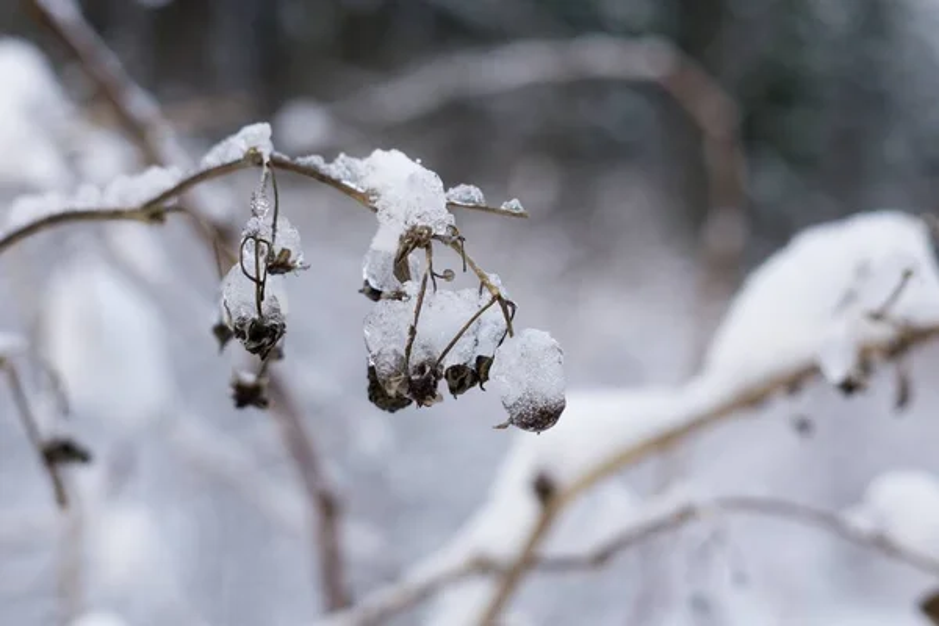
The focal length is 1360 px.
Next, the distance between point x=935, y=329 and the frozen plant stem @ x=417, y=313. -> 0.210 meters.
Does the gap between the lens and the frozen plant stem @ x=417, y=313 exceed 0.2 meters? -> Yes.
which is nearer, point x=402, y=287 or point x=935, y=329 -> Point x=402, y=287.
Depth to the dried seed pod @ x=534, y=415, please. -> 0.286 meters.
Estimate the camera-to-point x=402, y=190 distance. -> 0.292 meters.
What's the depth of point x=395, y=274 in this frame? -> 0.296 meters.
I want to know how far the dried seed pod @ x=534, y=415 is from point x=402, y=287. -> 0.040 meters.
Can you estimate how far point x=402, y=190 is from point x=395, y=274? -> 0.019 meters.
